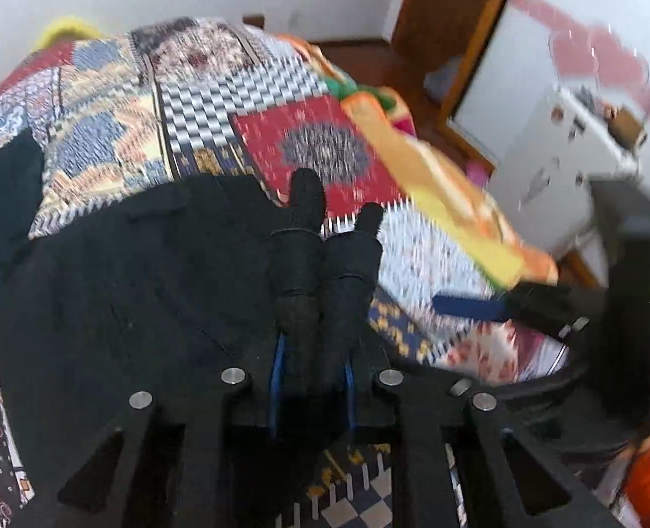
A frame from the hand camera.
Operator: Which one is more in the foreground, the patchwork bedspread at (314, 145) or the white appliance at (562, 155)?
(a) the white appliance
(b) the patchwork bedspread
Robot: (b) the patchwork bedspread
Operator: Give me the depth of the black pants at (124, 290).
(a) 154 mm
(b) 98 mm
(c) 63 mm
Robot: (a) 154 mm
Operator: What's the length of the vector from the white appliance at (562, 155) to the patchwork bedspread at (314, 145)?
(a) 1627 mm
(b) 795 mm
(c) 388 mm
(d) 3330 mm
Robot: (b) 795 mm
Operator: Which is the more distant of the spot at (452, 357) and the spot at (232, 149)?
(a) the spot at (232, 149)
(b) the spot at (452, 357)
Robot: (a) the spot at (232, 149)
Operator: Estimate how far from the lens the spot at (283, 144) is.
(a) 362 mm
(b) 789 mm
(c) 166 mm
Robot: (a) 362 mm
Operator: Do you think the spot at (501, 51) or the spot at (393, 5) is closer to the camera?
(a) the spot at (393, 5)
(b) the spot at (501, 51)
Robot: (b) the spot at (501, 51)
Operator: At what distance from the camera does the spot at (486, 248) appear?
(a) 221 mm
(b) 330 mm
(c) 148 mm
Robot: (b) 330 mm
